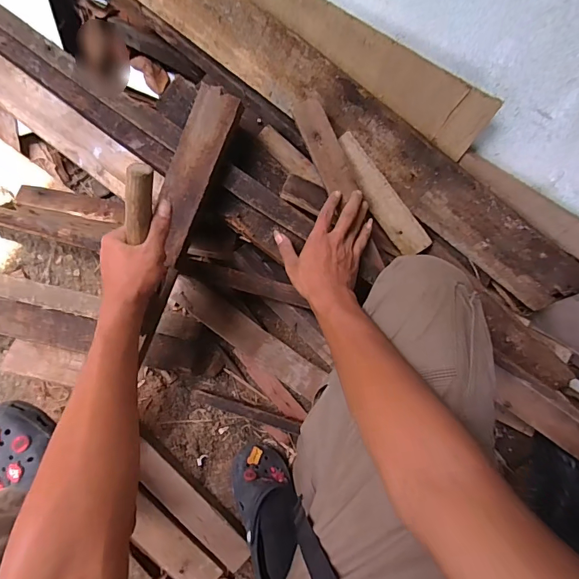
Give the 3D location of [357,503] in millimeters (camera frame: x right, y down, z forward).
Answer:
(71, 222, 416)

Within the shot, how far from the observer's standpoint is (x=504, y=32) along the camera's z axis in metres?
0.507

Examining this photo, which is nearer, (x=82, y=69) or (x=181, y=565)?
(x=82, y=69)

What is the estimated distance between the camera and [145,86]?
2.337 ft

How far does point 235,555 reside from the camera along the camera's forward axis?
679 millimetres

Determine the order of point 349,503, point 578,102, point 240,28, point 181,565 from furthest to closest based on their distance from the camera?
point 181,565
point 240,28
point 578,102
point 349,503

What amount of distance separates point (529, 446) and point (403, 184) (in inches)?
20.73

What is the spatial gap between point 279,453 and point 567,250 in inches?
22.96

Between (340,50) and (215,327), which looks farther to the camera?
(215,327)

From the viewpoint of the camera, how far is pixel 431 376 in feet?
1.385

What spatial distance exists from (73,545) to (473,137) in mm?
622

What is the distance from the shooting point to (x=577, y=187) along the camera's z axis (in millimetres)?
564

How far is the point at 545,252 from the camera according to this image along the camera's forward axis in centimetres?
58.7

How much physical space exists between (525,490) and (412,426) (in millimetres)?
577

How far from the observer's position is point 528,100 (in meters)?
0.538

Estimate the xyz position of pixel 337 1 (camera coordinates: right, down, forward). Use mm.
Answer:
(65, -390, 543)

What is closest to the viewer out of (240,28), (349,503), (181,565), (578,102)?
(349,503)

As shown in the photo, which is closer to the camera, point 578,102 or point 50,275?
point 578,102

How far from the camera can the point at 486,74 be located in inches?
21.18

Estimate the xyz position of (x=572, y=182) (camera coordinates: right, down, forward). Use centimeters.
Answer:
(39.8, -15.0, 56.3)

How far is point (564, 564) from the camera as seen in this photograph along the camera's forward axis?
0.726 ft

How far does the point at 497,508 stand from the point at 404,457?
68 millimetres

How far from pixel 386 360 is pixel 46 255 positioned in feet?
2.141
